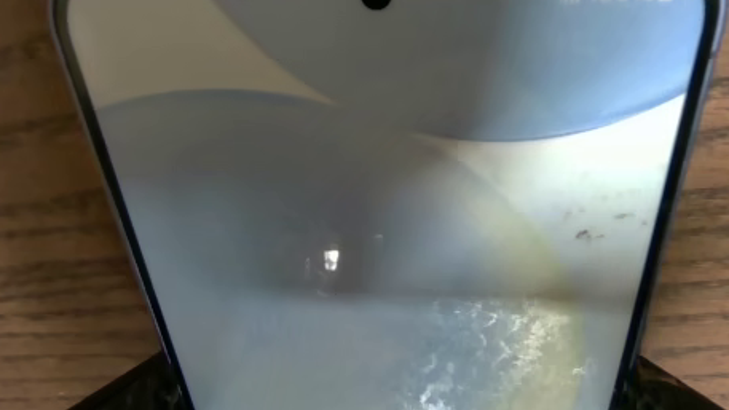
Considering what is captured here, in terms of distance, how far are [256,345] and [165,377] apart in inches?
0.62

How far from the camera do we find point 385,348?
0.09 metres

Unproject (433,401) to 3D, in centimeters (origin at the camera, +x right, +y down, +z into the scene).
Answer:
(1.2, 3.4, 8.9)

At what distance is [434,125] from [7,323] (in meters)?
0.09

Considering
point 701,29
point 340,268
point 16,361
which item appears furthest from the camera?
point 16,361

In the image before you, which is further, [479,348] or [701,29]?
[479,348]

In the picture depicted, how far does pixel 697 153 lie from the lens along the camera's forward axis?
0.07 metres

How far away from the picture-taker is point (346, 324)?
0.08 meters

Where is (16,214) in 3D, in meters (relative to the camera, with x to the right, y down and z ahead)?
(-0.055, 0.001, 0.087)

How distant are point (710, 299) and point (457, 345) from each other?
0.04 meters

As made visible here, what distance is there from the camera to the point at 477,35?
0.06 m

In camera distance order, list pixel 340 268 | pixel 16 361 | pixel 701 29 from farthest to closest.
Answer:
pixel 16 361 → pixel 340 268 → pixel 701 29

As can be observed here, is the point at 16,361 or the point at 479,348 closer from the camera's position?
the point at 479,348

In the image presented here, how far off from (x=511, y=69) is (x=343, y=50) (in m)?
0.02

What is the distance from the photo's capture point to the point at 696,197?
7.4cm

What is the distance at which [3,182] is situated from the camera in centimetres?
8.4

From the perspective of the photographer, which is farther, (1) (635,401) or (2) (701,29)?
(1) (635,401)

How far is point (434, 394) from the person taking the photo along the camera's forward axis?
88 millimetres

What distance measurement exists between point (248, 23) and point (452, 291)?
0.05 meters

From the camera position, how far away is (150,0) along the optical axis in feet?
0.21

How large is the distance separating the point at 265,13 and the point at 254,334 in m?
0.05

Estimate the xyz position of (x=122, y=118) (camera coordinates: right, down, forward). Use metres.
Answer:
(-0.032, -0.012, 0.072)

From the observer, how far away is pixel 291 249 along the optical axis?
0.256 feet
